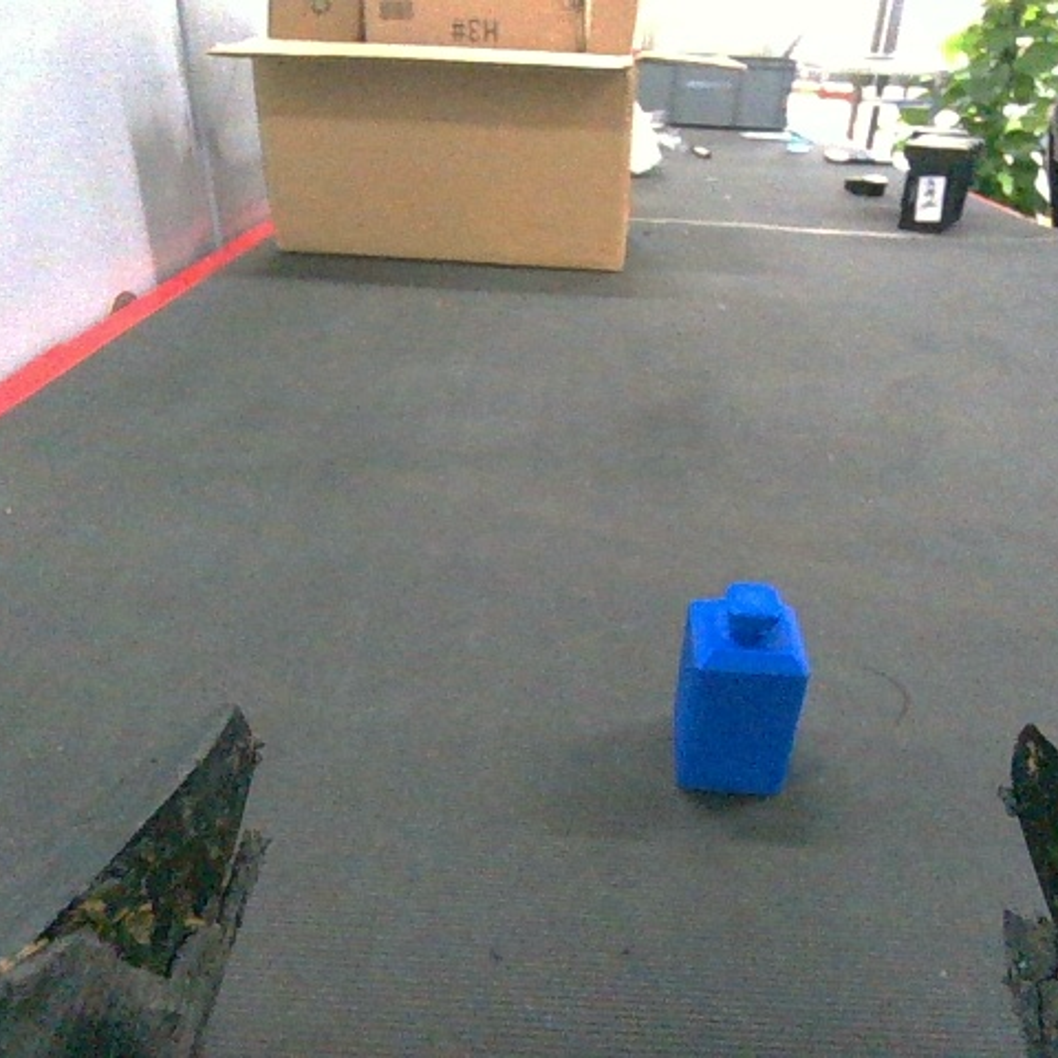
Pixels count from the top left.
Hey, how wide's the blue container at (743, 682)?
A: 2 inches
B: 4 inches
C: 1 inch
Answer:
A
